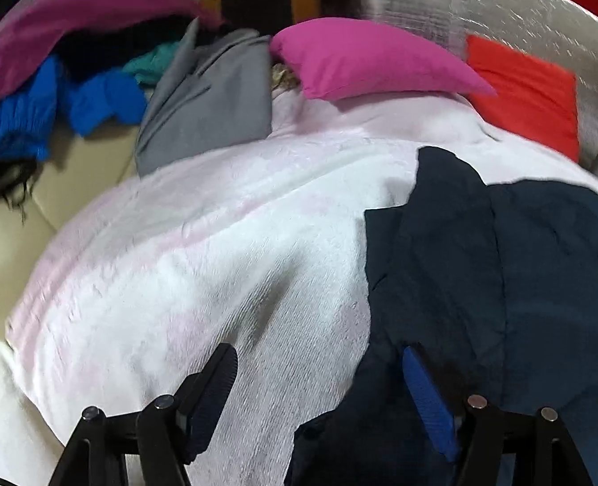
Q: What's the range from the camera to the point at (317, 296)? Give it in millimeters.
A: 196 mm
Q: Is the point at (374, 308) nearer to the camera than the point at (389, 58), or the other way round?
A: the point at (374, 308)
Q: If I'm looking through this camera, how far away is the point at (399, 273)? Give it in millimeters.
A: 145 mm
Q: Quick one: how much further out is the point at (192, 276) than the point at (347, 385)? Give it in millimeters.
A: 77 mm
